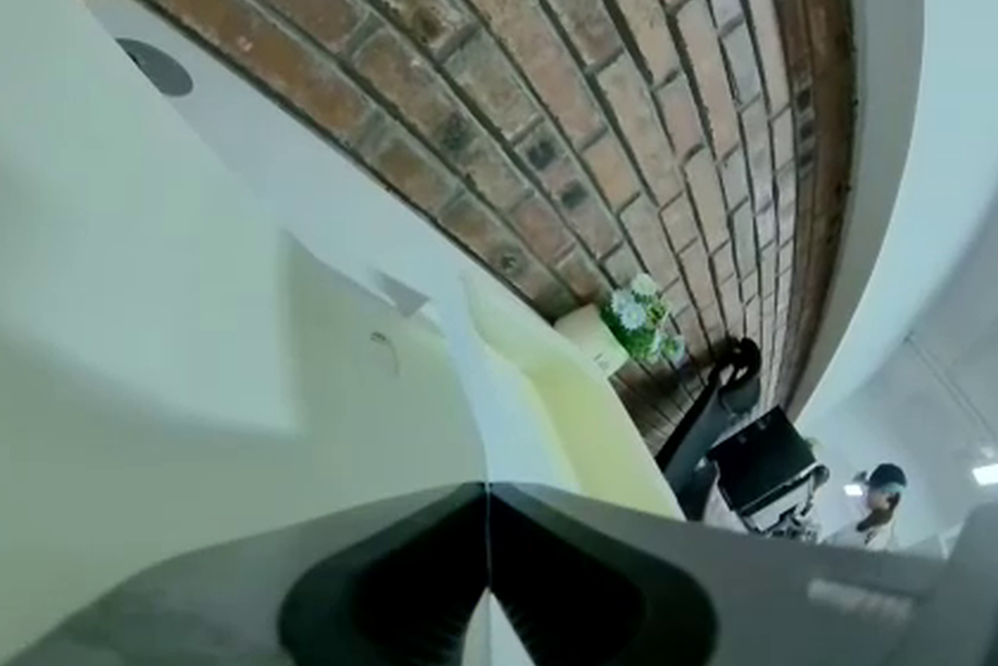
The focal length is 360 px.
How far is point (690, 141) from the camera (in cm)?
41.2
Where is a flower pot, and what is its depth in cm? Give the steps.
Pixel: (585, 329)
Edges: (570, 312), (621, 362)
Size in the image = √((621 - 570)² + (362 - 312)²) = 71 px
Real size ≈ 11.0 cm
Depth = focal length · real size / size in the image = 360 · 11.0 / 71 = 55.8 cm
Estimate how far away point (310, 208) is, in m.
0.232
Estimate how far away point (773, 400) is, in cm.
156.3
